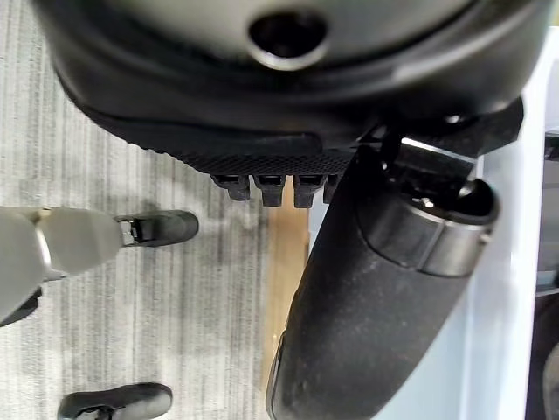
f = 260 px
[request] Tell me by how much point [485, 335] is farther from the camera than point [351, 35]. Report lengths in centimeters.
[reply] 12 centimetres
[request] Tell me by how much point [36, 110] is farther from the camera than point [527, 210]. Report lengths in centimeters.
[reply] 32 centimetres
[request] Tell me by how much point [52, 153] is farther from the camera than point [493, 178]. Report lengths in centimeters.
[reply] 32 centimetres
